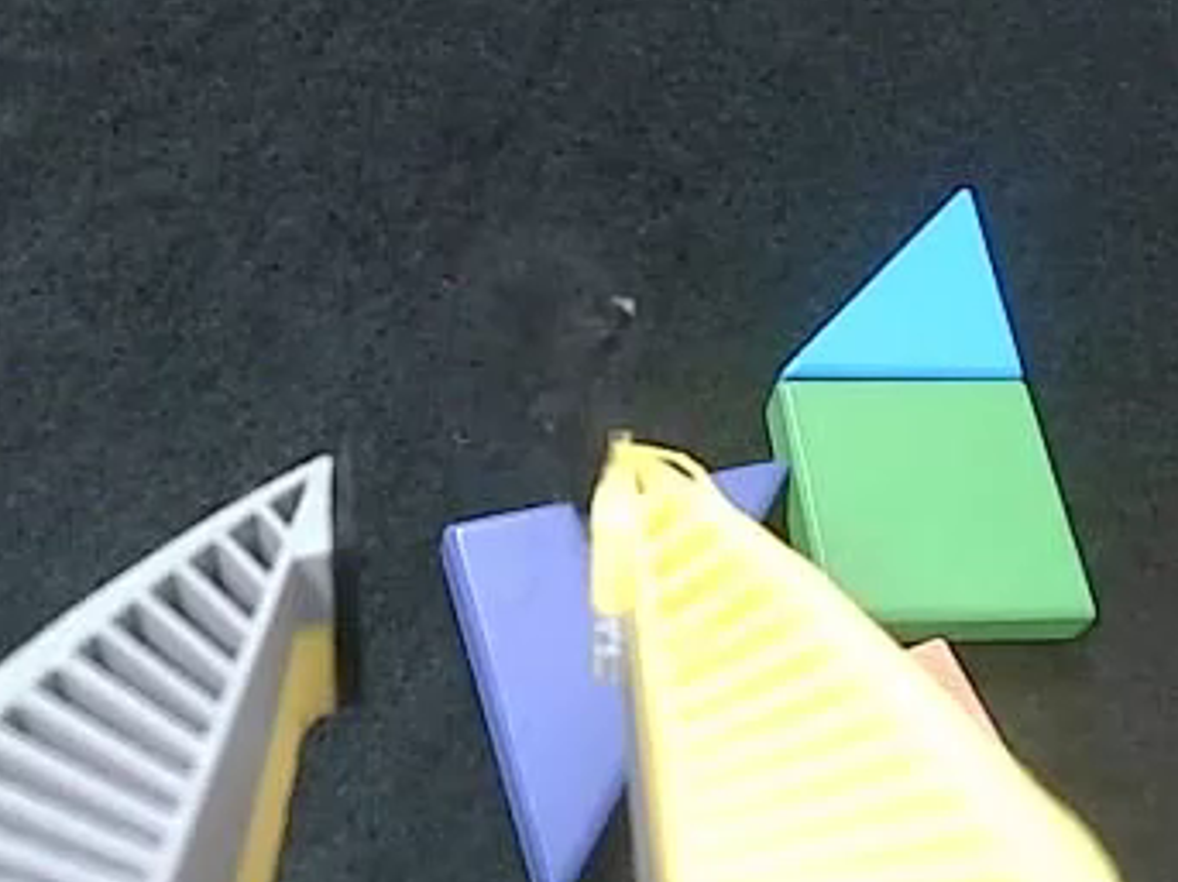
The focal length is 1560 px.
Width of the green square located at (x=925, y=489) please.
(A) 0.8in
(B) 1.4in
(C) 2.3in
B
